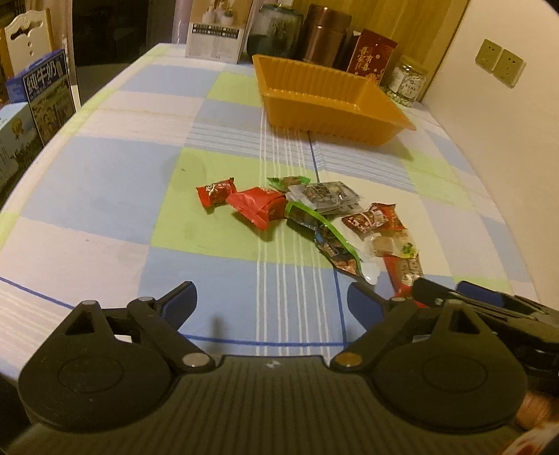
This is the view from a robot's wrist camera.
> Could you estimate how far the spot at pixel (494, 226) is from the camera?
38.9 cm
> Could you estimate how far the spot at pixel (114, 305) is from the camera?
17.6 cm
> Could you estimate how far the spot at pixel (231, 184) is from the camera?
26.7 cm
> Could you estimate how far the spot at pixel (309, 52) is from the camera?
55.6 cm
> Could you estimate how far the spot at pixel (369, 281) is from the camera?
22.6 cm
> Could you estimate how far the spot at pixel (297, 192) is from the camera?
27.9 cm
